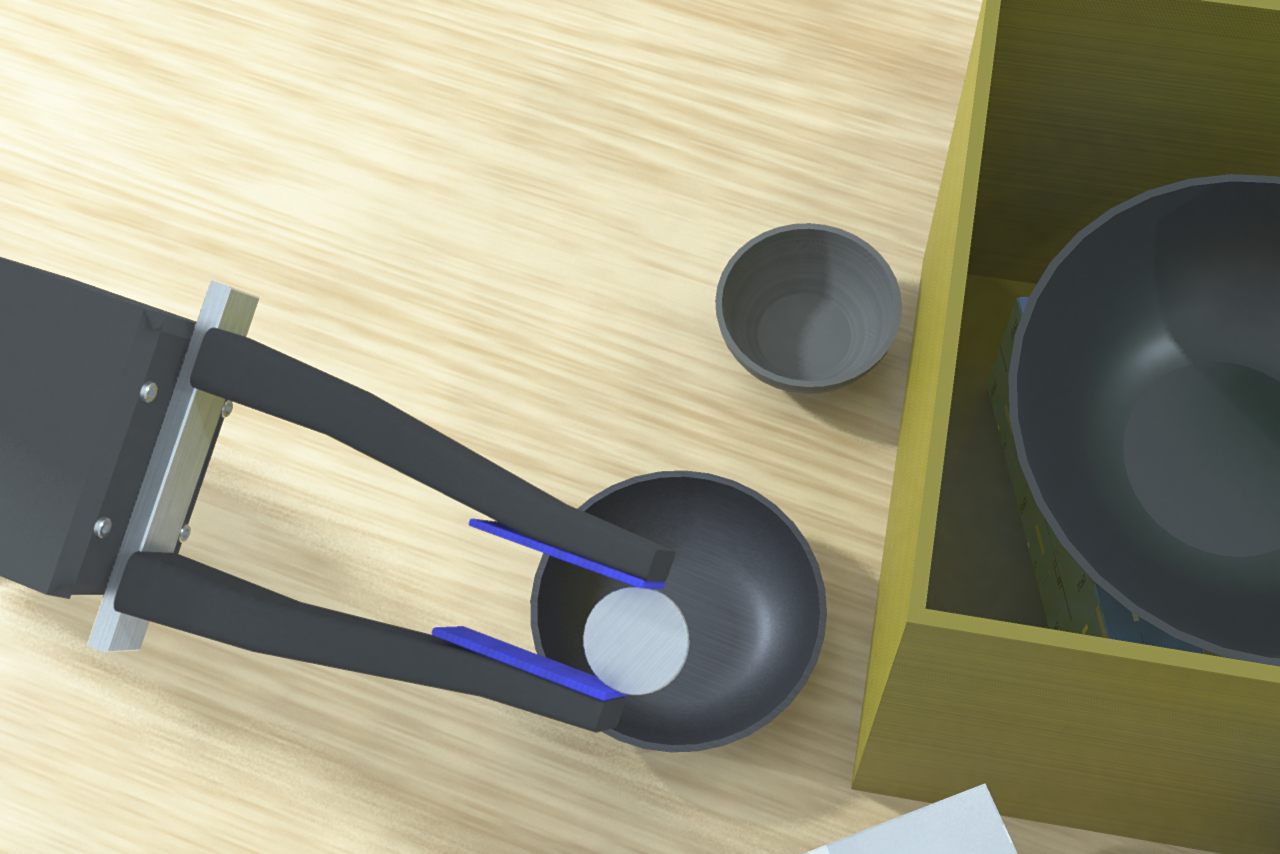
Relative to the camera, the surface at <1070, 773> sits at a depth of 67.9cm.
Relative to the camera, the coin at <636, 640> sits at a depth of 41.1cm.
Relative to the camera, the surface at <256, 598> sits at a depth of 42.7cm.
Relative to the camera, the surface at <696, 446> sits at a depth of 82.9cm.
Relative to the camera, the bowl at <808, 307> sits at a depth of 85.3cm.
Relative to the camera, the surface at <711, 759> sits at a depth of 76.7cm.
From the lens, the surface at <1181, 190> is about 67.9cm away.
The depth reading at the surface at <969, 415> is 82.8cm.
